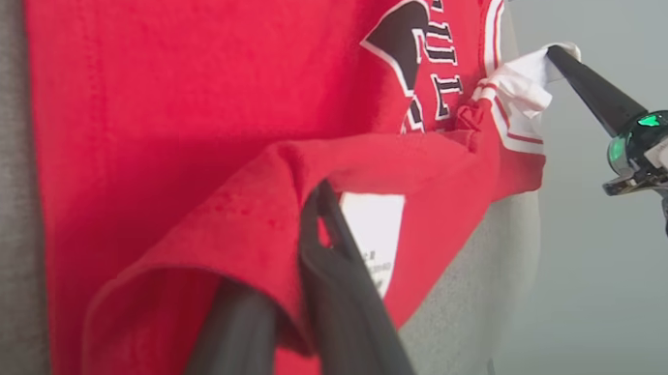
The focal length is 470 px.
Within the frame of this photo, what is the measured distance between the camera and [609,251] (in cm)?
107.2

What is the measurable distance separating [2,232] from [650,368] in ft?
4.154

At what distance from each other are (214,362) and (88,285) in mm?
53

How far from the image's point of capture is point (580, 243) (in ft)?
3.600

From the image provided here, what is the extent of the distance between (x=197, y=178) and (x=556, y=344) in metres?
1.221

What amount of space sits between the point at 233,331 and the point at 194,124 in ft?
0.230

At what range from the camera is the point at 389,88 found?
193mm

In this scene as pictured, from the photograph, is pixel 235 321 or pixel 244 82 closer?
pixel 235 321

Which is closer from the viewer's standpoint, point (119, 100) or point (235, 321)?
point (235, 321)

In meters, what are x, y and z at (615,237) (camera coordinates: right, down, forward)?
(0.602, 0.105, 1.059)

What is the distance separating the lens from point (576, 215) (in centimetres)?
110.6

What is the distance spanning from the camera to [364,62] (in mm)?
194

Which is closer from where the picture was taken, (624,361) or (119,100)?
(119,100)

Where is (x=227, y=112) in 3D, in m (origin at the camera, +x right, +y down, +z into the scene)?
(-0.031, -0.022, 0.133)

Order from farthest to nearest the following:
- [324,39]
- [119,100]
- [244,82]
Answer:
[324,39] → [244,82] → [119,100]

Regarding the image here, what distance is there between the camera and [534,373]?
1.197 m

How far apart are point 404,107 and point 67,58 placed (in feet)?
0.447

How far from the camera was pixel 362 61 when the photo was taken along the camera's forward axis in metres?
0.193

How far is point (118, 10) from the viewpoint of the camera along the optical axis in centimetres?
10.5

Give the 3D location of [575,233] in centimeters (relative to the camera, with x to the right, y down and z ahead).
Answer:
(54.2, 10.1, 110.8)

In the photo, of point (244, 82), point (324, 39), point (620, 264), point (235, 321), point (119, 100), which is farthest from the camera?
point (620, 264)

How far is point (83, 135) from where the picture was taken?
0.102 m

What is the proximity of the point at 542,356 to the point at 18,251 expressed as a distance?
127.6 centimetres
